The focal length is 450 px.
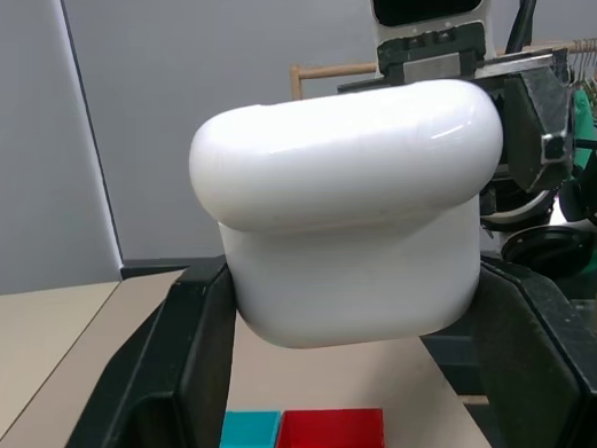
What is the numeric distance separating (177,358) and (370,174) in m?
0.040

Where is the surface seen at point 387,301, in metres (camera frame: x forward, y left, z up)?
(0.088, -0.018, -0.015)

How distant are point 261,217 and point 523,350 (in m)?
0.047

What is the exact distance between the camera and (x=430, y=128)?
0.230 ft

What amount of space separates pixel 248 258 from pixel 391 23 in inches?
4.95

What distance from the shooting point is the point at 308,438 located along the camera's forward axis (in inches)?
12.67

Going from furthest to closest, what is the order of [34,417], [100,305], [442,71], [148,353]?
[100,305] > [34,417] > [442,71] > [148,353]

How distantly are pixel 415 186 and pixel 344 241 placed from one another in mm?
18

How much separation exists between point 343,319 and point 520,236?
0.947ft

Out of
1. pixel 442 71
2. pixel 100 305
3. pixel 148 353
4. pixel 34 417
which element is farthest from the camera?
pixel 100 305

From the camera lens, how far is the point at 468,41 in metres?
0.162

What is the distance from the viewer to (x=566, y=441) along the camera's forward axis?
0.060 m

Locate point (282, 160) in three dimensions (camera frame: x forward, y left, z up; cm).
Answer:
(7.2, 0.2, 1.0)

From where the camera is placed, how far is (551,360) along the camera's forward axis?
0.062 meters

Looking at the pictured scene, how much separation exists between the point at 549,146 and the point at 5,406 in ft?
1.709

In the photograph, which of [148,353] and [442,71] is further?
[442,71]

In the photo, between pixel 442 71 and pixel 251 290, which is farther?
pixel 442 71

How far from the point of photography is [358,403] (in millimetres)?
367

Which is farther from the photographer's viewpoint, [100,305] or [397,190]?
[100,305]

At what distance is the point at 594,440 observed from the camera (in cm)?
5.9

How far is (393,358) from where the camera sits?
42.2cm

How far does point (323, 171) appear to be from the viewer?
0.236ft

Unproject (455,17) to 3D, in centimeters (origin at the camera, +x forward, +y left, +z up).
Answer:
(16.3, -5.6, 7.4)
